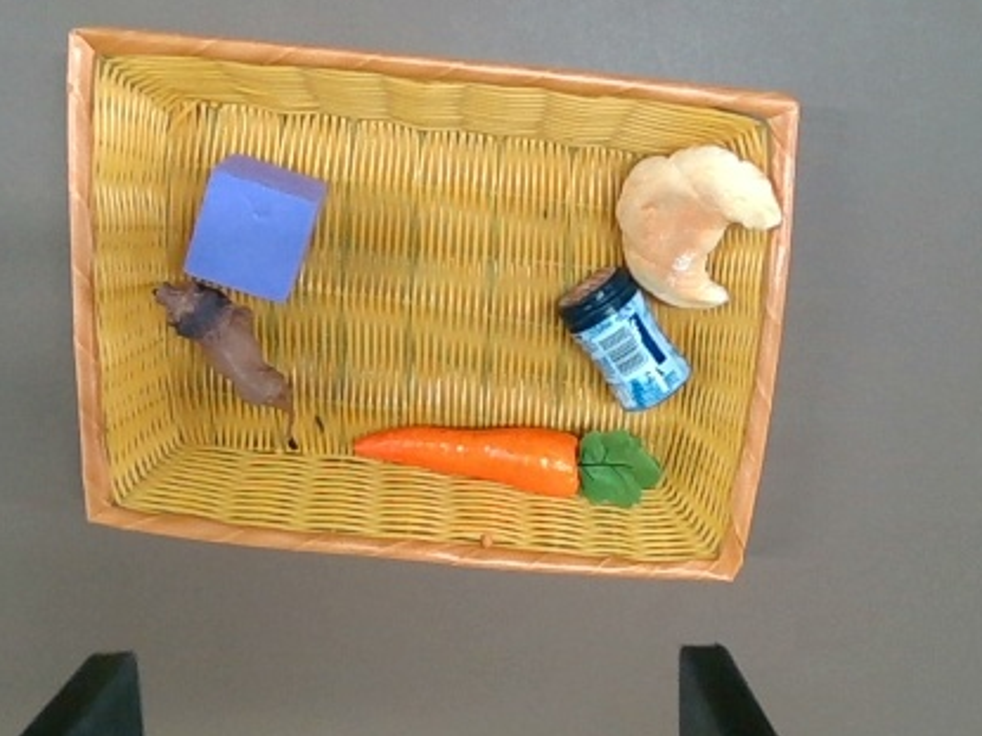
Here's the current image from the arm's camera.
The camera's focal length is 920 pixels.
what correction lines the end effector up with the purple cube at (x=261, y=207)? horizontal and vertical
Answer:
left: 0.101 meters, then up: 0.086 meters
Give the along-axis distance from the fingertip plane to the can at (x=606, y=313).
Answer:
0.367 meters
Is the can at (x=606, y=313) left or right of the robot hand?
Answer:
right
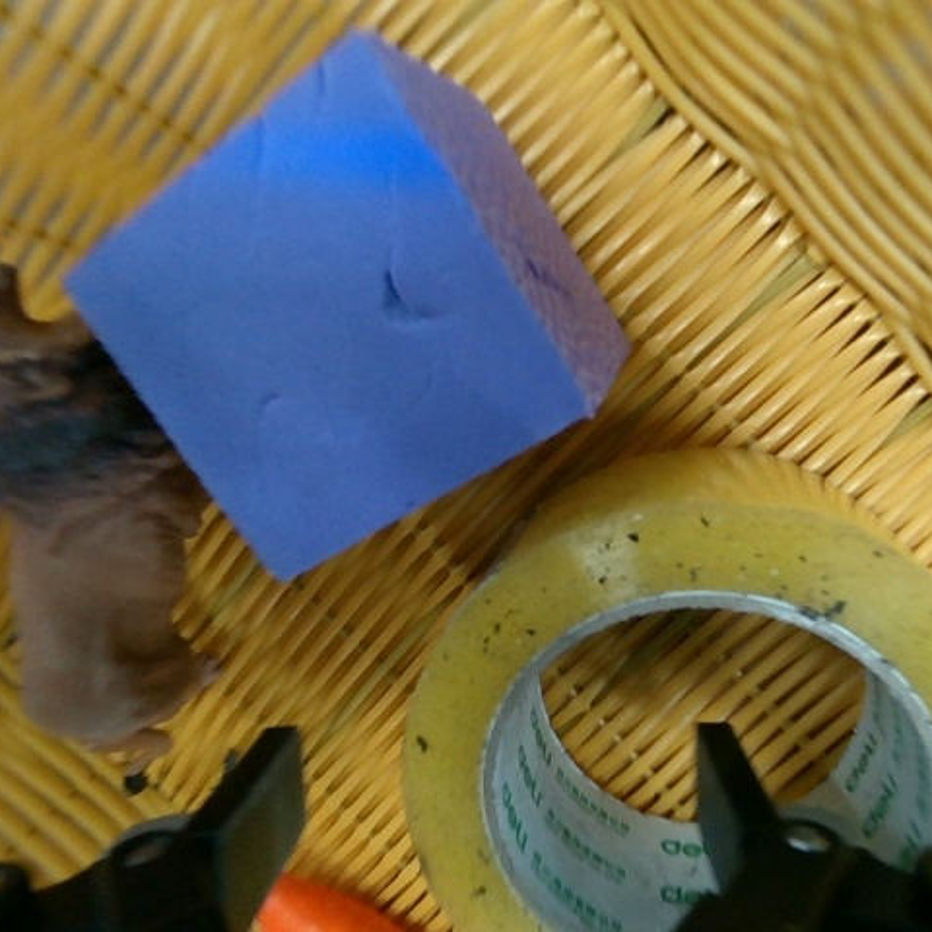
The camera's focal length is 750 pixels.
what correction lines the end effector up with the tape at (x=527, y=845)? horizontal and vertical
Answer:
right: 0.006 meters, then down: 0.014 meters
